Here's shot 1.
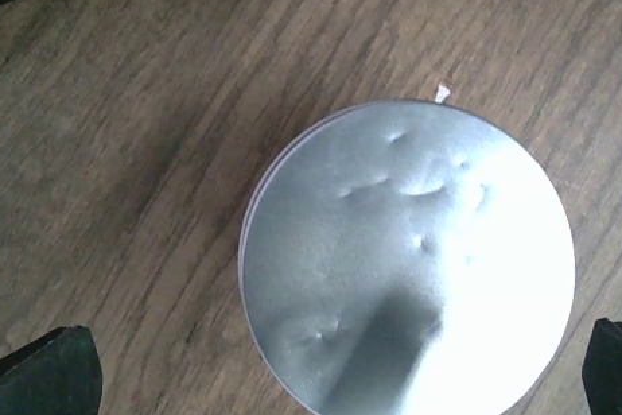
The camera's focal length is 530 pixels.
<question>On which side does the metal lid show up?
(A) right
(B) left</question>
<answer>A</answer>
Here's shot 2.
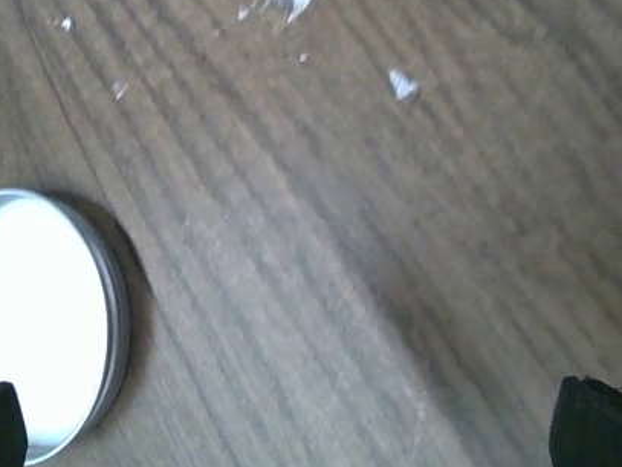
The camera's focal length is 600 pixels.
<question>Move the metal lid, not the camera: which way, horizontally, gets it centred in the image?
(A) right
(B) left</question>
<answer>A</answer>
